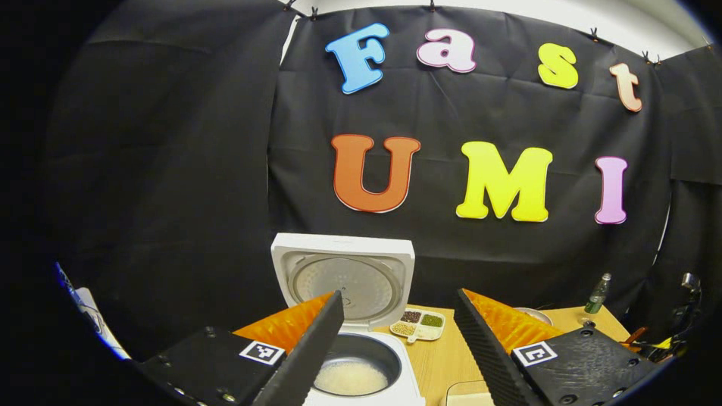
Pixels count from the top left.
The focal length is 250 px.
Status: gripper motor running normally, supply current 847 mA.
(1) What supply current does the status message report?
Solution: The reported supply current is 847 mA.
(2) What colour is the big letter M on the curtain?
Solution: The letter M is yellow.
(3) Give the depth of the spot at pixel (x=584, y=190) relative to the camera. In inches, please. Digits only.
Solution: 22
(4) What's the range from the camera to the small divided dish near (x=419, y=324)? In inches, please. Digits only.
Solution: 24
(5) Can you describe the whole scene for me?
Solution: A two-fingered gripper reaches over a wooden table with an open rice cooker and a small divided dish on it. A bottle stands towards the right, and a dark curtain behind the table is decorated with big colourful letters. The fisheye view leaves the corners of the picture dark.
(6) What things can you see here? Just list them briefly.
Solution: Rice cooker, divided dish, bottle, wall letters, black curtain, gripper fingers, wooden table.
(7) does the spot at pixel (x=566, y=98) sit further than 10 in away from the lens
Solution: Yes.
